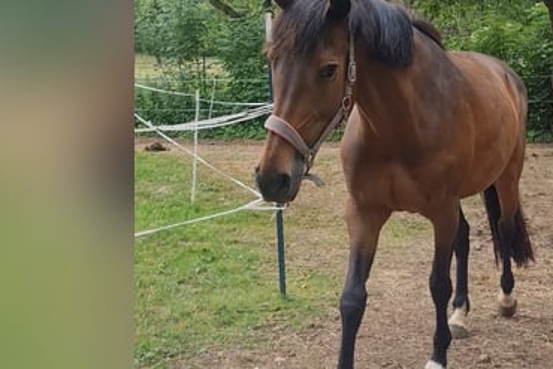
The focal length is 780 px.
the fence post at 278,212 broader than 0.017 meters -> yes
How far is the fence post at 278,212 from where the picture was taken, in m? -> 4.25 meters
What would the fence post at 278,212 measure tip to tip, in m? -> 1.53 meters
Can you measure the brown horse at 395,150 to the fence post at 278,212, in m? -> 1.31 meters
